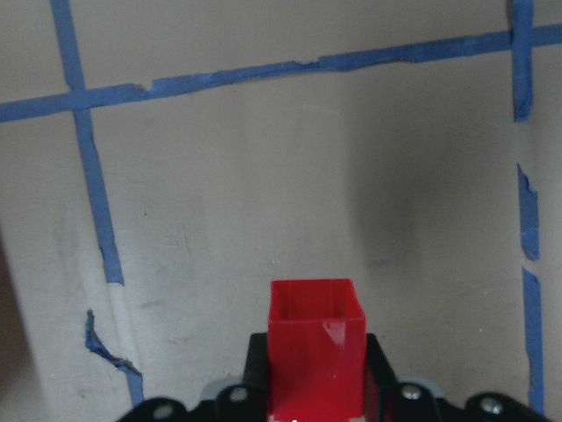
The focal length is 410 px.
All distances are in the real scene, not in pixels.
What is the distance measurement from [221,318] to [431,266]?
0.441ft

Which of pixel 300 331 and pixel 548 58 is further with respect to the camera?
pixel 548 58

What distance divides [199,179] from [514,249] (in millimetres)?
198

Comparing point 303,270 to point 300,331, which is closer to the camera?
point 300,331

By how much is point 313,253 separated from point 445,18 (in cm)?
15.7

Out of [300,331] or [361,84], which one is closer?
[300,331]

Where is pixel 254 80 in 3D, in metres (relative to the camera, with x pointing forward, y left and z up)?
(0.244, 0.016, 0.077)

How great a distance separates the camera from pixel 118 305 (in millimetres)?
256

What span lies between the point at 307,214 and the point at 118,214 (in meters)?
0.114

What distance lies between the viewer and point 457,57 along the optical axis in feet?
0.783

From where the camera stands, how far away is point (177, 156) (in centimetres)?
24.6

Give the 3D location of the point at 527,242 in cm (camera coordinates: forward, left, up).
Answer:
(25.2, -15.2, -1.9)

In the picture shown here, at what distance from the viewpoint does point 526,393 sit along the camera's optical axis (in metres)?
0.265

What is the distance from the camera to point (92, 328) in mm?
258

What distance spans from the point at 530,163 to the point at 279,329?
0.657ft

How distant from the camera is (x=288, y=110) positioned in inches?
9.67

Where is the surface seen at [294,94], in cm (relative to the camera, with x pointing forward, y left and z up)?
(24.4, -0.8, 6.9)

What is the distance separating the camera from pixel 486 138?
9.70 inches

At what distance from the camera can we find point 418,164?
0.249 metres

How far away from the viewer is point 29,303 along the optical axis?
256 mm

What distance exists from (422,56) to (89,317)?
0.256 m
